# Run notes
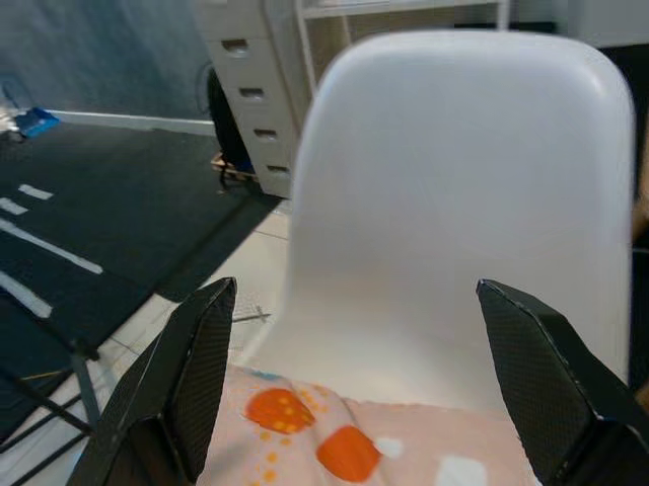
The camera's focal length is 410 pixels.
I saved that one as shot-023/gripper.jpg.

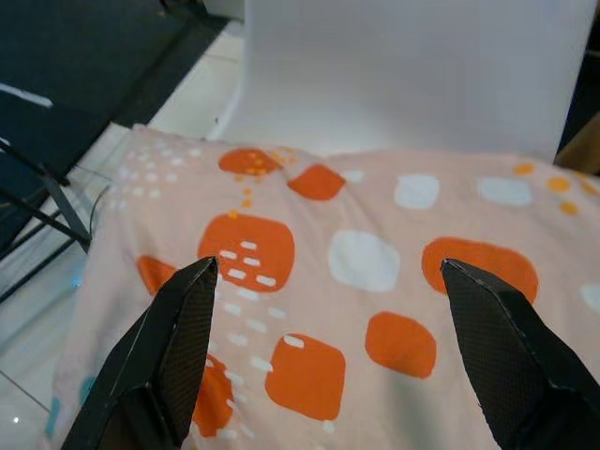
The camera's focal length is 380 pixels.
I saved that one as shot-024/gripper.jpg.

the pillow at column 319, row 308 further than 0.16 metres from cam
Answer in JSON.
{"result": true}
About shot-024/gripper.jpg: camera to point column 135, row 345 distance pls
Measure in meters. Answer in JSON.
{"result_m": 0.07}
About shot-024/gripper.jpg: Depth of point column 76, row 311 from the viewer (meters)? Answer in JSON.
{"result_m": 0.34}
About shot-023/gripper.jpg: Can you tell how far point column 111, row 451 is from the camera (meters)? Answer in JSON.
{"result_m": 0.06}
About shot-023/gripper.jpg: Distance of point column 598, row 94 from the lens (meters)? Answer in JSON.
{"result_m": 0.24}
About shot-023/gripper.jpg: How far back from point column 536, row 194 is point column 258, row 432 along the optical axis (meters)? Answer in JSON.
{"result_m": 0.13}
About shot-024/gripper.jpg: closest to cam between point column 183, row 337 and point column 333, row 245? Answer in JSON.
{"result": "point column 183, row 337"}
